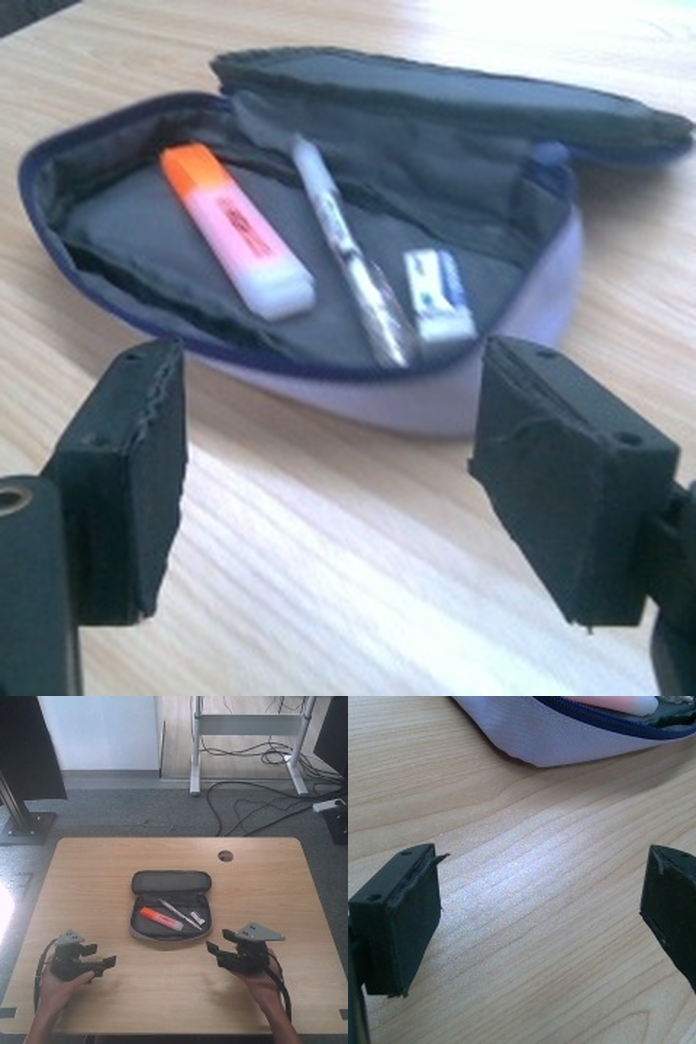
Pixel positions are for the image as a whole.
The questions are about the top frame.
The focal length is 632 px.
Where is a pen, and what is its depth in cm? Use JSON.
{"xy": [357, 270], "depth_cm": 23.0}
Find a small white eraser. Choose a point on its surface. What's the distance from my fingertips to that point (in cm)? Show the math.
Where the fingertips would meet: pixel (329, 395), depth ≈ 11.2 cm
Small white eraser: pixel (439, 284), depth ≈ 21.5 cm
Ahead = object depth − fingertip depth = 21.5 − 11.2 = 10.3 cm
Right of the fingertips ≈ 4.6 cm
Down from the fingertips ≈ -3.0 cm
Straight-line distance = √(ahead² + right² + down²) = √(10.3² + 4.6² + (-3.0)²) = 11.7 cm
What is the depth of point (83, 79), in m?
0.425
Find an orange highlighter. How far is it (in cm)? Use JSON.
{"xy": [235, 227], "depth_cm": 24.7}
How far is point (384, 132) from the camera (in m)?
0.271
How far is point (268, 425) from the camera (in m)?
0.206
